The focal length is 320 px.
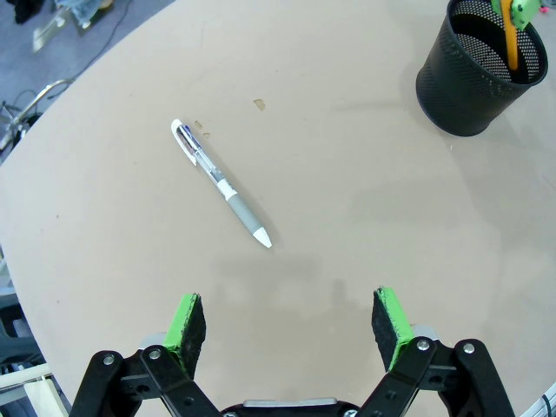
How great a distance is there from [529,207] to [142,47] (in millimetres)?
424

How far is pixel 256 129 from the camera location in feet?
0.860

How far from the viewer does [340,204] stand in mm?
245

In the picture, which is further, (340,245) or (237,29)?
(237,29)

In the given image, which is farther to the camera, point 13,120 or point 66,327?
point 13,120

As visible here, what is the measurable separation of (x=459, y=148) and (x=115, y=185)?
317 millimetres

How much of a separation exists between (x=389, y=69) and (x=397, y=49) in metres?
0.027

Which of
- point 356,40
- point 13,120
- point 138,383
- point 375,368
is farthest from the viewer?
point 13,120

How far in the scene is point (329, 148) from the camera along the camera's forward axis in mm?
251

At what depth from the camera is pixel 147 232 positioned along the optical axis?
266 mm

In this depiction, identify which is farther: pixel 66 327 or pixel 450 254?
pixel 66 327

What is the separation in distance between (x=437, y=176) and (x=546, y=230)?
0.127 m

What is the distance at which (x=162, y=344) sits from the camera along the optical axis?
10.2 cm

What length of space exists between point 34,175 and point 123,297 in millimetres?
198

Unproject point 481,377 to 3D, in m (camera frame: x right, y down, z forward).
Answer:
(0.062, 0.050, 0.072)

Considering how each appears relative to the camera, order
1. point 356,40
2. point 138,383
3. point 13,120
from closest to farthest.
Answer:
point 138,383, point 356,40, point 13,120

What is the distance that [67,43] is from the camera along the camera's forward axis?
57.15 inches

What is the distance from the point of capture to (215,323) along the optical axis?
0.812 ft

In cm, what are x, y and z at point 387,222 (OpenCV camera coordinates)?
(8.7, 0.8, 23.8)

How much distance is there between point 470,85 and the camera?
167mm

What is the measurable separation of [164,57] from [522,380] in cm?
48.1

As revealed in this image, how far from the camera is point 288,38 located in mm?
269

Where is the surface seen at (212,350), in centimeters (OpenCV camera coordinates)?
(-5.5, 11.6, 24.5)
